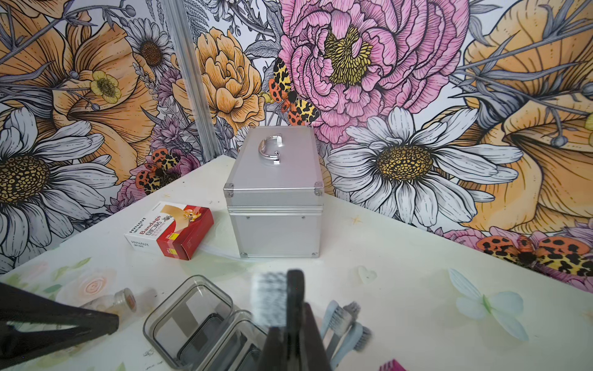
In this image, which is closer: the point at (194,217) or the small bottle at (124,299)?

The small bottle at (124,299).

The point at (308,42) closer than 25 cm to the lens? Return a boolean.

False

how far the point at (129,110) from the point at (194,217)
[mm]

341 mm.

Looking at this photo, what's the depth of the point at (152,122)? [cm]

59.3 cm.

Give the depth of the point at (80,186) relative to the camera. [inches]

20.1 in.

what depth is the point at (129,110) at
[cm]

54.1 cm.

